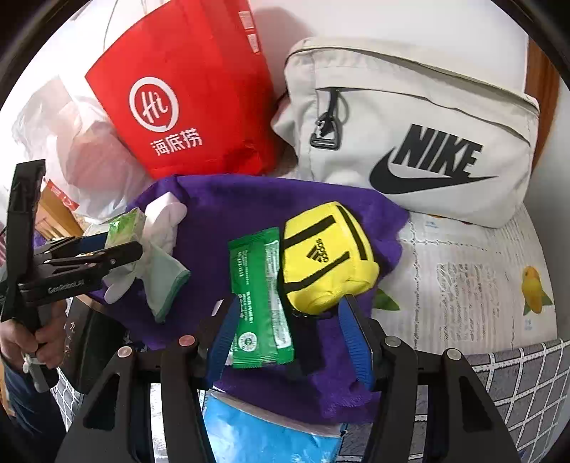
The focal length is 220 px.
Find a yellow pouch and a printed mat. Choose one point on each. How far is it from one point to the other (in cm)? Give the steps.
Yellow pouch: pixel (328, 260), depth ≈ 17.4 cm
Printed mat: pixel (474, 285), depth ≈ 15.9 cm
Offset across the image ≈ 15.7 cm
Depth offset = 17.4 − 15.9 = 1.5 cm
Straight-line distance = √(offset across the image² + depth offset²) = √(15.7² + 1.5²) = 15.8 cm
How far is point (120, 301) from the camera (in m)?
0.19
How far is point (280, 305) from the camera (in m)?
0.17
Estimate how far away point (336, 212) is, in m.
0.20
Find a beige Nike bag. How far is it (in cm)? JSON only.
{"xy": [417, 132], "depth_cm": 15.3}
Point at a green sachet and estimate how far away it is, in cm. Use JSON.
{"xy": [260, 296], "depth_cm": 18.0}
